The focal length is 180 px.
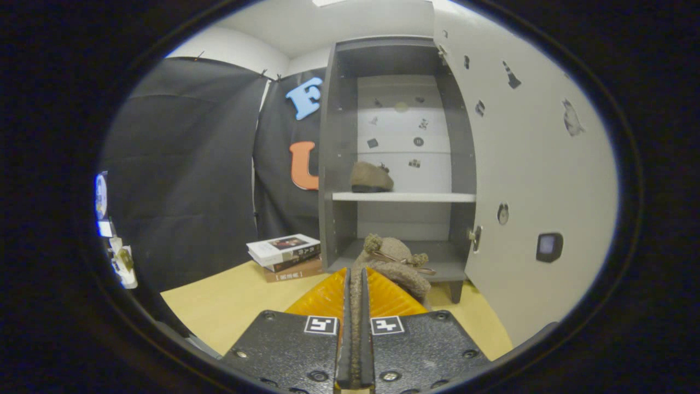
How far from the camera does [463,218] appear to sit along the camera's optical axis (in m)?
0.409

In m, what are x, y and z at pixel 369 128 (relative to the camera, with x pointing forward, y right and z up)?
(0.626, 0.055, 0.328)

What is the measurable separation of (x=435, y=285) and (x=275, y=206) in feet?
2.971

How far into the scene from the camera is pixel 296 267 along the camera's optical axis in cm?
54.2

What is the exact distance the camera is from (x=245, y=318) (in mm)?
283

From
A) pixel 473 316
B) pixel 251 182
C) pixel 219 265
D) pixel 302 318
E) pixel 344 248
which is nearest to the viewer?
pixel 302 318

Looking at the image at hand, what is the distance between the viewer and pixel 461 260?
0.376 metres

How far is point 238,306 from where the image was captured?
32.8cm

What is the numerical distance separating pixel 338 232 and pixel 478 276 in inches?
13.76

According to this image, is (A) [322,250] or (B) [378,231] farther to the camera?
(B) [378,231]

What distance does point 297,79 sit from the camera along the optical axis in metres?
0.910

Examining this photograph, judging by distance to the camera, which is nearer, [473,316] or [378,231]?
[473,316]

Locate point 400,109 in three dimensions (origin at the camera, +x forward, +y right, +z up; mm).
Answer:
(589, 177, 419)

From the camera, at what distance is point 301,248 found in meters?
0.551

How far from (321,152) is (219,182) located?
29.94 inches

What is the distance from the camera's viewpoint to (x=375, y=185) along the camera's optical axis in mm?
419

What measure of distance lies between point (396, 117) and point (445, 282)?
2.242 feet

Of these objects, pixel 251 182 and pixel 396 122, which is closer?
pixel 396 122

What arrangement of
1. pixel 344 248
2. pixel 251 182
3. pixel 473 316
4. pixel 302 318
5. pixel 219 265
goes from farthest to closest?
pixel 251 182 → pixel 219 265 → pixel 344 248 → pixel 473 316 → pixel 302 318

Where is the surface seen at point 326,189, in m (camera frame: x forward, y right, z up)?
(0.390, -0.063, 0.037)

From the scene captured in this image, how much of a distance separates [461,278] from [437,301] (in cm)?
13.1

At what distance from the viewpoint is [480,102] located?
0.696 feet

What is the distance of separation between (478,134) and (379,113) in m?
0.453
